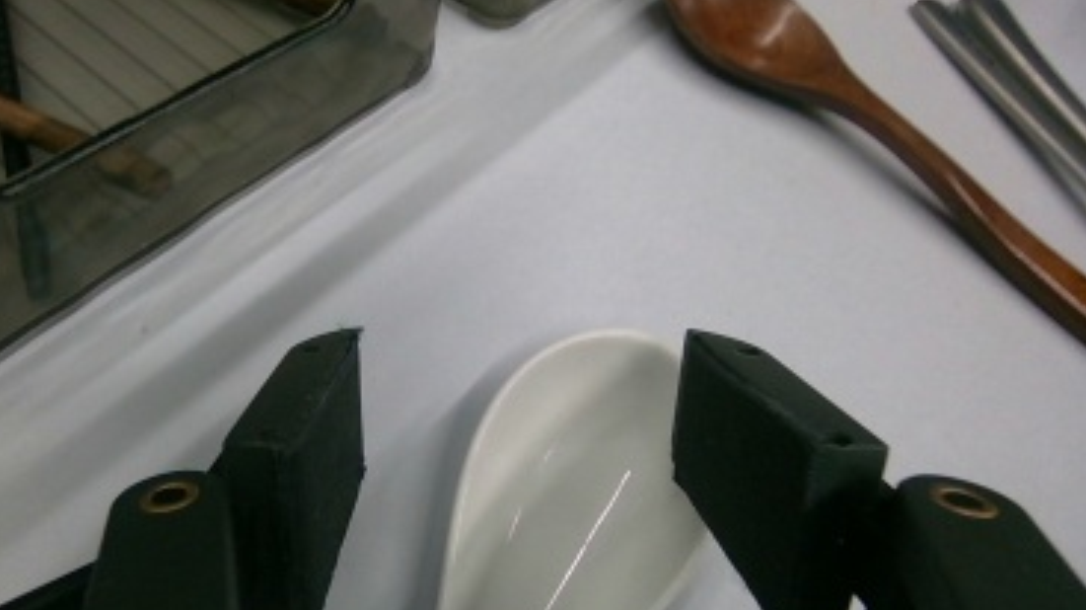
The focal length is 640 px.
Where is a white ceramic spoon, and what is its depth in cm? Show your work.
Location: (569, 501)
Endpoints: (457, 499), (702, 541)
Span in pixels = √((702 - 457)² + (541 - 499)²) = 249 px
Physical span ≈ 4.0 cm
Distance = focal length × physical span / span in pixels = 640 × 4.0 / 249 = 10.3 cm
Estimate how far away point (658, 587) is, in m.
0.109
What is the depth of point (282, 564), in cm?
6.9
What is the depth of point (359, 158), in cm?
15.8
